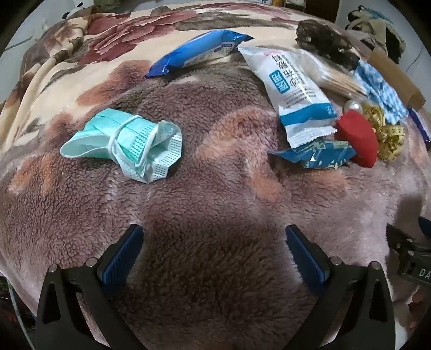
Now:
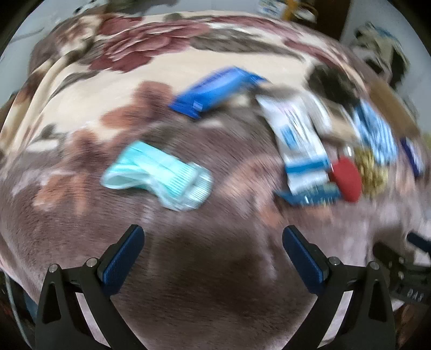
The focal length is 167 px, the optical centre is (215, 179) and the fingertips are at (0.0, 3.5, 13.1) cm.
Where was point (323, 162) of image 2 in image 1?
[328, 112]
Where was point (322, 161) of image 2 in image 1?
[327, 109]
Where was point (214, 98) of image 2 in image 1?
[190, 55]
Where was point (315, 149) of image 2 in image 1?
[316, 96]
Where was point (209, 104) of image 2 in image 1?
[184, 61]
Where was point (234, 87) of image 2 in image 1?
[214, 45]
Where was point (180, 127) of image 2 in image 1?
[152, 89]
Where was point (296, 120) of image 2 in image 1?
[288, 66]
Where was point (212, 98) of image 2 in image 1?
[188, 56]
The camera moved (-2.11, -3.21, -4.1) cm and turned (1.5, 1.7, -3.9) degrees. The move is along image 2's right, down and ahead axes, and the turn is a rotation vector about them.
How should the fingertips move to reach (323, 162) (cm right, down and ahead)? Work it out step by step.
Same point in image 1: (328, 112)
Lens distortion: too large to triangulate
Estimated depth ~ 15.6 cm
Right of the camera ~ 12.0 cm
Down from the camera ~ -1.9 cm
Offset = (right, down, depth) - fingertips = (12.0, -1.9, 15.6) - (0.0, 3.5, 13.1) = (12.0, -5.4, 2.5) cm
Between the fingers? no
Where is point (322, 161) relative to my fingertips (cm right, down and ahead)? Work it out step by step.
Same point in image 1: (327, 109)
Lens distortion: too large to triangulate
Estimated depth ~ 15.6 cm
Right of the camera ~ 11.9 cm
Down from the camera ~ -2.1 cm
Offset = (right, down, depth) - fingertips = (11.9, -2.1, 15.6) - (0.0, 3.5, 13.1) = (11.9, -5.6, 2.5) cm
Between the fingers? no
